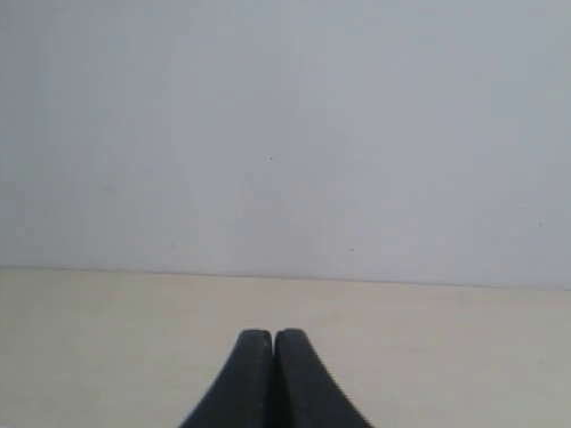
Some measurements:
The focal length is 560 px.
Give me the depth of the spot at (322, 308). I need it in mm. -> 657 mm
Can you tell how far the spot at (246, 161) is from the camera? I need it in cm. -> 66.8 cm
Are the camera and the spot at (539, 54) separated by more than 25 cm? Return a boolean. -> True
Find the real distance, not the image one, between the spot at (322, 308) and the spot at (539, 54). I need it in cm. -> 34.7 cm
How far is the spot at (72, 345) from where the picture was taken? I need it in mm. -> 624 mm
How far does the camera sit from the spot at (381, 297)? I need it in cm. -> 67.1 cm
